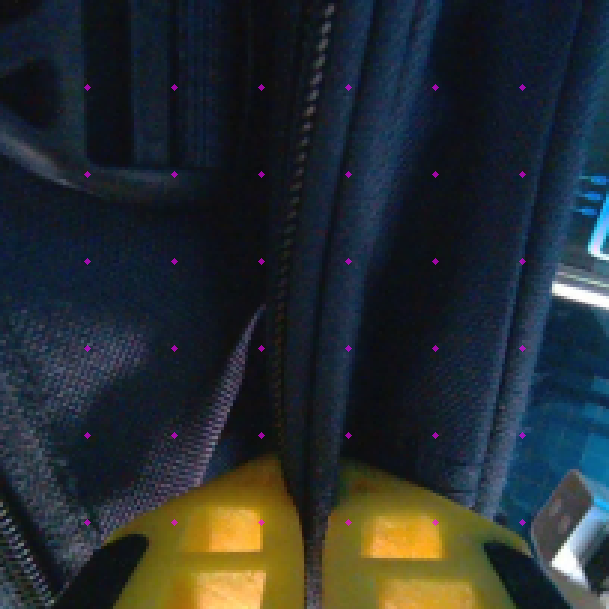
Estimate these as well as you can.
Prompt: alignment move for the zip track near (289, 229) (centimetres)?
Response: 0.3 left and 5.2 up

